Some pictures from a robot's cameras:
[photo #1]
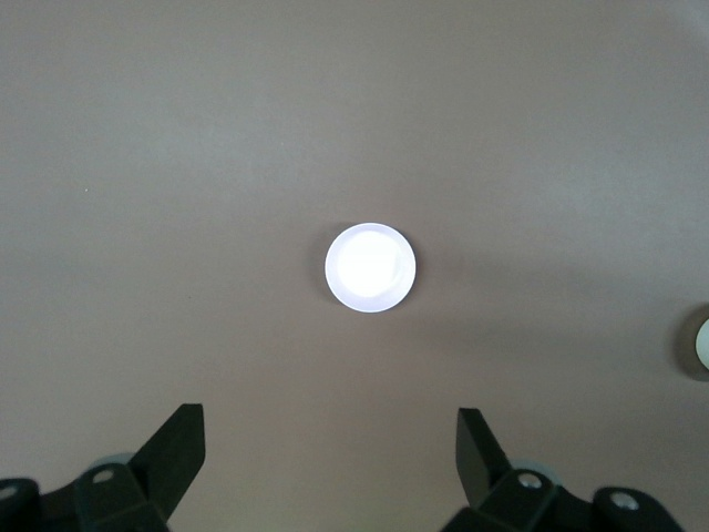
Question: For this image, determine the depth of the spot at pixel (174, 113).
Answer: It's about 0.583 metres away.

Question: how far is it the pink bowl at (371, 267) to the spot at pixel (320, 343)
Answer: approx 0.134 metres

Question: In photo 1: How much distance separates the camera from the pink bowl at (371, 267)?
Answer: About 0.610 metres from the camera.

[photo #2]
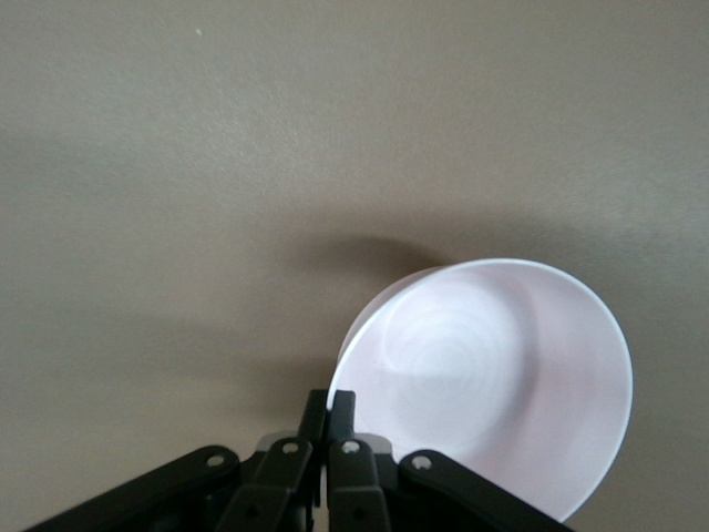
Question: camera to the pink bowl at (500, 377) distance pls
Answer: The depth is 0.211 metres.

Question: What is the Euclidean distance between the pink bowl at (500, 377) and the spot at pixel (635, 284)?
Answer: I get 0.080 metres.

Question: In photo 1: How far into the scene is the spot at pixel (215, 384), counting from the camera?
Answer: 0.642 metres or so.

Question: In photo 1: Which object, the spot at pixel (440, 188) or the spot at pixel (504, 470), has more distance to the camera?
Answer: The spot at pixel (440, 188) is further.

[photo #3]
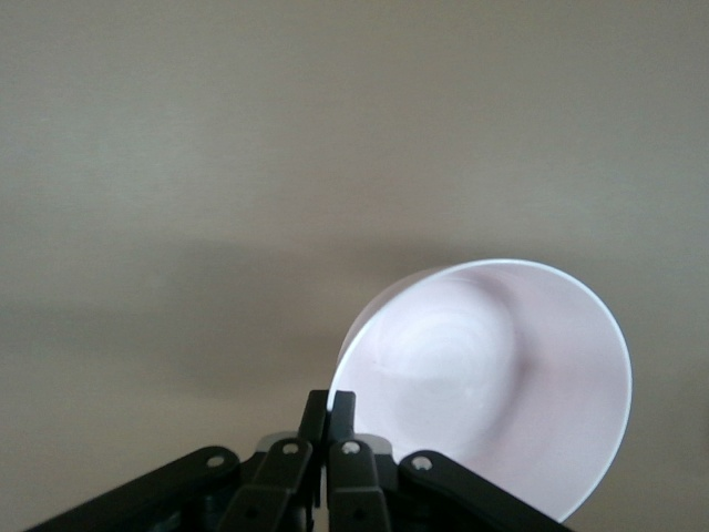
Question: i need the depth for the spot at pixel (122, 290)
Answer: Roughly 0.317 metres.

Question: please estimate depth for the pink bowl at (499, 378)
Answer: About 0.212 metres from the camera.

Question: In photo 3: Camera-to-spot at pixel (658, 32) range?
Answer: The camera is 0.348 metres from the spot at pixel (658, 32).

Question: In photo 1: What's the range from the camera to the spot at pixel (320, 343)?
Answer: Depth: 0.629 metres.

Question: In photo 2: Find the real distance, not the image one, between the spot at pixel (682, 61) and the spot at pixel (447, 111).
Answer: I'd say 0.107 metres.

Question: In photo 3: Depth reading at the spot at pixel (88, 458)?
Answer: The camera is 0.329 metres from the spot at pixel (88, 458).

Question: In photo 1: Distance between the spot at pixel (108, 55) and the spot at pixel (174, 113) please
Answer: About 0.114 metres apart.

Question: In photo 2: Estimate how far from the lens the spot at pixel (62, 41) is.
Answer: About 0.186 metres.

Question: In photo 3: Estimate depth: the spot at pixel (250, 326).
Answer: It's about 0.334 metres away.

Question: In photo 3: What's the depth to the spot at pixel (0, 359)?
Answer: 0.311 metres, roughly.

